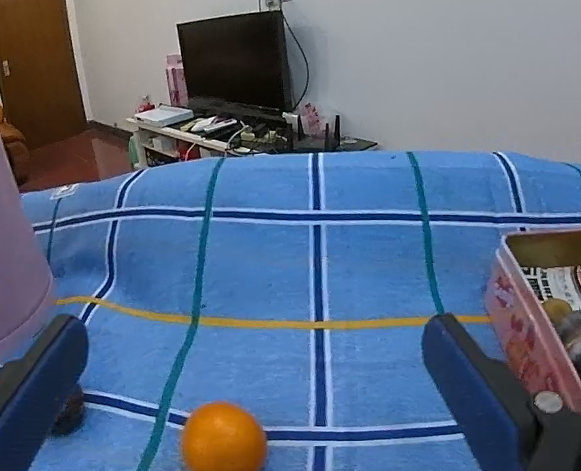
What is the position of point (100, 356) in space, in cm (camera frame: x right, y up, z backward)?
(-11.3, -7.6, -21.8)

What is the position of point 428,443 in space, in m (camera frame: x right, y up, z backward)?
(0.066, -0.099, -0.164)

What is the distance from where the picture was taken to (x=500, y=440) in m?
0.069

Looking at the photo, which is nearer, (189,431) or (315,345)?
(189,431)

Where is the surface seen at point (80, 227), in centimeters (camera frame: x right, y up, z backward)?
(-17.5, 0.5, -30.5)

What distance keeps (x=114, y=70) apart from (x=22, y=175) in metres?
1.213

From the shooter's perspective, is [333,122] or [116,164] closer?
[333,122]

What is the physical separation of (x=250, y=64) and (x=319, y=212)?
5.237 feet

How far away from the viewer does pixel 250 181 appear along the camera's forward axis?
303mm

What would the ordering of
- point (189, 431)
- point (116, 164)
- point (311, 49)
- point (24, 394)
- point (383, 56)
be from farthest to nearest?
point (116, 164) > point (311, 49) > point (383, 56) > point (189, 431) > point (24, 394)

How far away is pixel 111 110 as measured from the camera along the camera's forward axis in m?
3.376

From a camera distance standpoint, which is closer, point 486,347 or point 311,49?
point 486,347

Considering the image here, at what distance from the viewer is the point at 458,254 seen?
26.6 centimetres

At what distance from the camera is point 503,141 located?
3.933 feet

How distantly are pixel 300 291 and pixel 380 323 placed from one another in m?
0.057

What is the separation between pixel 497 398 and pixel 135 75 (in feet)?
10.624

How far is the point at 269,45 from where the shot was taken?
1.556 m

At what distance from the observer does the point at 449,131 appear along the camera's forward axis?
1.331m

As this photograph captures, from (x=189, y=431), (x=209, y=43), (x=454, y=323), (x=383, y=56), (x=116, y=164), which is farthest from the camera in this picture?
(x=116, y=164)

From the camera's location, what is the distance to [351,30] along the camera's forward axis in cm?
141.8

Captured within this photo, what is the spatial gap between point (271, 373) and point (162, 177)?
188mm

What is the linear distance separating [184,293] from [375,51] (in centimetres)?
140.7

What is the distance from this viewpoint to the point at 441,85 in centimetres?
127.4
